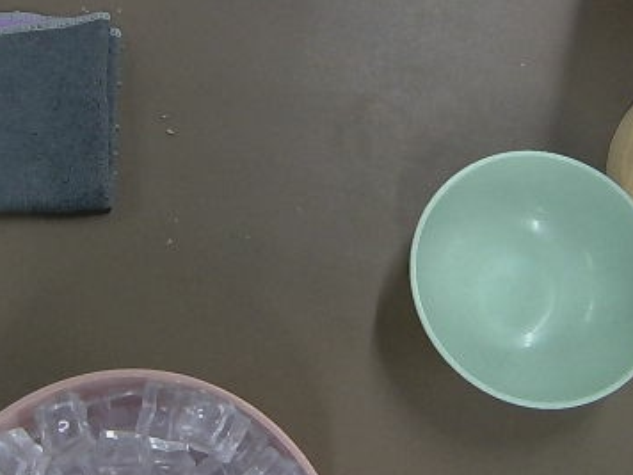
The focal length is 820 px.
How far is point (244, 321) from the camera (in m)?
0.476
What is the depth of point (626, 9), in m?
0.531
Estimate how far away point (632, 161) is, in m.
0.495
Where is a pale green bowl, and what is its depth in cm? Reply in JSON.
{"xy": [537, 269], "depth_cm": 47.6}
